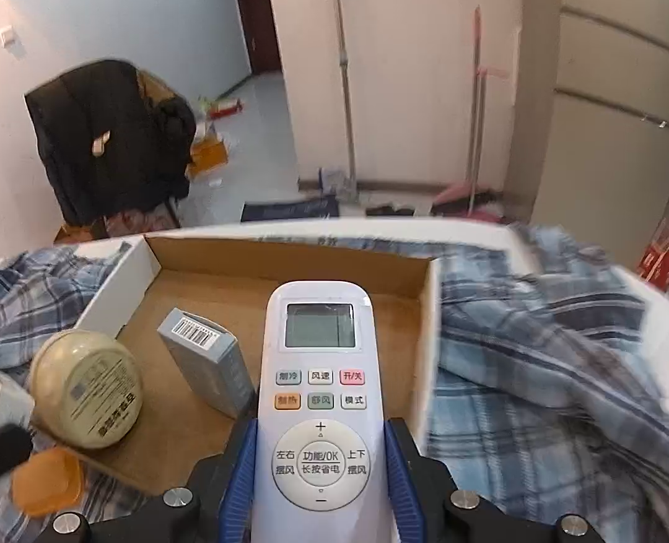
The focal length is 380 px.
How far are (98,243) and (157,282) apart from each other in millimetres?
155

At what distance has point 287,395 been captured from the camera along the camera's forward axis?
0.116 metres

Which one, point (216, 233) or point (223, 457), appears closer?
point (223, 457)

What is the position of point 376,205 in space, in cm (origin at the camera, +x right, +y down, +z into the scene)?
(18.4, -29.1, 165.8)

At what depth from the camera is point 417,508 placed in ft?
0.236

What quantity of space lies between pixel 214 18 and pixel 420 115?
9.206 feet

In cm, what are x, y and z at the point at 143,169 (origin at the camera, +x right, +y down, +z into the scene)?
(-69.5, -40.1, 125.3)

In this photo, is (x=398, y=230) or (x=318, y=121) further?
(x=318, y=121)

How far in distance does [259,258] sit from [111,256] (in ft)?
0.610

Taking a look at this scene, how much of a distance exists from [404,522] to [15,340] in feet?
1.202

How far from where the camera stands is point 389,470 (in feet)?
0.329

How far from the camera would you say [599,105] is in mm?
823

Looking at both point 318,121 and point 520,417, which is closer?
point 520,417

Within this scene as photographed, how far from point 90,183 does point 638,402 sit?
162.5 centimetres

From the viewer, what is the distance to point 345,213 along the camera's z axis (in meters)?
1.654

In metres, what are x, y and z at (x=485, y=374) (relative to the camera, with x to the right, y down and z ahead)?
(0.097, 0.063, 0.223)

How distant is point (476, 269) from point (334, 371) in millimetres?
203

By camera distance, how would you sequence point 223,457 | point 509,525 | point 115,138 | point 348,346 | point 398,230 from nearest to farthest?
point 509,525 → point 223,457 → point 348,346 → point 398,230 → point 115,138

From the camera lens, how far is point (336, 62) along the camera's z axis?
135.6 centimetres

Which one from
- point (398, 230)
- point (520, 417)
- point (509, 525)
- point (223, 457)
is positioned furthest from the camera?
point (398, 230)

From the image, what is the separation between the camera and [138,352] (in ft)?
0.838

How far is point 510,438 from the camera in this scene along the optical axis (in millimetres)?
195

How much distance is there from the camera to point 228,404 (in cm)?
20.4
